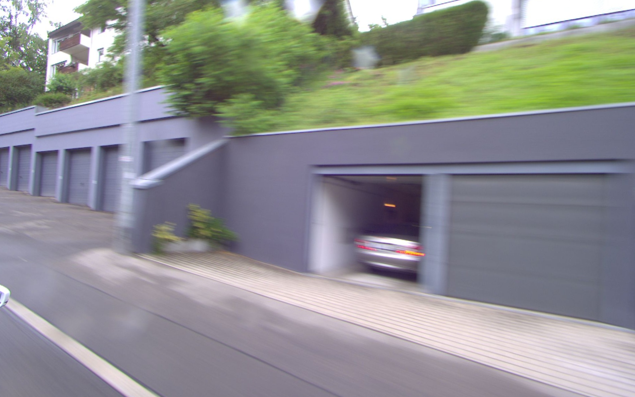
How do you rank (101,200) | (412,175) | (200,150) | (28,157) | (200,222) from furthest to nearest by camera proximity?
(28,157) → (101,200) → (200,150) → (200,222) → (412,175)

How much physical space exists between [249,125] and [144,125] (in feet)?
17.1

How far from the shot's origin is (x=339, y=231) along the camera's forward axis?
9.12 meters

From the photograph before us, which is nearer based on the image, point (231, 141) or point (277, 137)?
point (277, 137)

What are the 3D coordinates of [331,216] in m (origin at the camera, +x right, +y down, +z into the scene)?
(0.37, 0.47, 8.69)

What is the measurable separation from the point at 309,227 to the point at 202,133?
488 centimetres

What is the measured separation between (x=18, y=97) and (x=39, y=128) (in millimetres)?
17914

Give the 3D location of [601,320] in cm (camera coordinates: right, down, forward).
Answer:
(440, 183, 504)

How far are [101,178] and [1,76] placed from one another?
23.9m

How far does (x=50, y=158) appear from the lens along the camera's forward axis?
16.2 metres

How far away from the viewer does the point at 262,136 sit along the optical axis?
8.51 metres

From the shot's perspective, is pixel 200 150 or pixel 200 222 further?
pixel 200 150

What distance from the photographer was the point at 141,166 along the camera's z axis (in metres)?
11.9

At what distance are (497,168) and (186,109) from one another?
8.19 meters

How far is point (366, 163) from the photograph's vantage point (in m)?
7.05

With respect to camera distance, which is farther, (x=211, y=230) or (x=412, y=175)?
(x=211, y=230)

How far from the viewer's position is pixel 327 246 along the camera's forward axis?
8.53 meters

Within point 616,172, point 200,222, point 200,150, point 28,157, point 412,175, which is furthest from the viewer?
point 28,157

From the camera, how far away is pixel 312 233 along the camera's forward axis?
301 inches

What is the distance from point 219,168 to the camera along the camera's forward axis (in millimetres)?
8942

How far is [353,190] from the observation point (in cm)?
984

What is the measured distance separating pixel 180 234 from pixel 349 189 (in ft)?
15.3

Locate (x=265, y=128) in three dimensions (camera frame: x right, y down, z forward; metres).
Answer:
(-1.39, -1.81, 8.95)
